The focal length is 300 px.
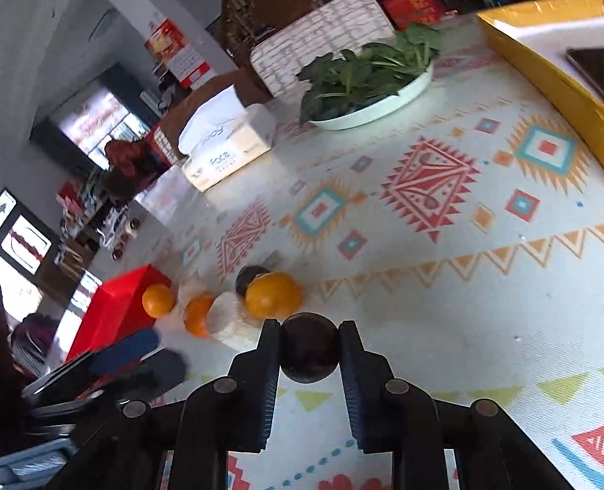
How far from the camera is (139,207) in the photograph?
80.0 centimetres

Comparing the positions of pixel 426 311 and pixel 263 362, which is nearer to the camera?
pixel 263 362

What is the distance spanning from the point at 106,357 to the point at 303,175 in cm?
24.3

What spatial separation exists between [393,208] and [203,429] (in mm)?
177

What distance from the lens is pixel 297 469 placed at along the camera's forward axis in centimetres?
12.1

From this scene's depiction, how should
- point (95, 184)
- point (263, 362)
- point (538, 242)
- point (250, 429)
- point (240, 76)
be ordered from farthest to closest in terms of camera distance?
1. point (95, 184)
2. point (240, 76)
3. point (538, 242)
4. point (263, 362)
5. point (250, 429)

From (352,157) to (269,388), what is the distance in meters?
0.234

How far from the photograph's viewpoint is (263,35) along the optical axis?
3074 millimetres

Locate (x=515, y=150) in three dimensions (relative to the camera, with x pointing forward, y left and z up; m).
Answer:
(0.159, -0.145, 0.066)

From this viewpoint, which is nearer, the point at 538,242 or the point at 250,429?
the point at 250,429

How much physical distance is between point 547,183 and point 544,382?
4.52 inches

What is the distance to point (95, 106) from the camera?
16.194ft

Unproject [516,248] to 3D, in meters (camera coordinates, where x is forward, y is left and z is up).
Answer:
(0.126, -0.110, -0.001)

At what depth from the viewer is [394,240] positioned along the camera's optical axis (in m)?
0.181

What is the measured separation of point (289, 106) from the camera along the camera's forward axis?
0.504m

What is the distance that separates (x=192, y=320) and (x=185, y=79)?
9.313ft

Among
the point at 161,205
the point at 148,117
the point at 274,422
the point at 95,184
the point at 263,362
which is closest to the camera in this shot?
the point at 263,362

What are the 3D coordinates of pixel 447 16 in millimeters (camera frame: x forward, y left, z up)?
(1732, -1201, 1911)

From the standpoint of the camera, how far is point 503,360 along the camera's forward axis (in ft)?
0.329

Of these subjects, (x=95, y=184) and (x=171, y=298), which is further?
(x=95, y=184)

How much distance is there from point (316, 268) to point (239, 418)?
0.143 meters

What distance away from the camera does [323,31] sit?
67.9 cm

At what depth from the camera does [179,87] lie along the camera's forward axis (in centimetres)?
250.2
